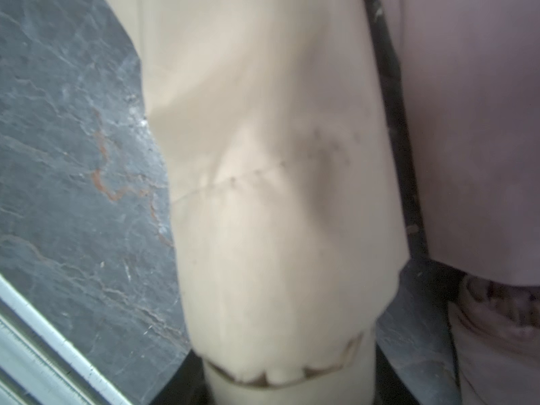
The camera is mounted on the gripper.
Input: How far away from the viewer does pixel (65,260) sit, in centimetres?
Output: ~10.4 cm
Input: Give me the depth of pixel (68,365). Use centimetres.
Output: ~11.9 cm
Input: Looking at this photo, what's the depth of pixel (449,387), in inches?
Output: ~4.4 in
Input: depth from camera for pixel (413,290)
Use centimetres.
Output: ~10.0 cm
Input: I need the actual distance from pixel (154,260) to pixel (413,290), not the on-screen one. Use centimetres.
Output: ~11.6 cm
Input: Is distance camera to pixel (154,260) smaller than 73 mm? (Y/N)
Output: N
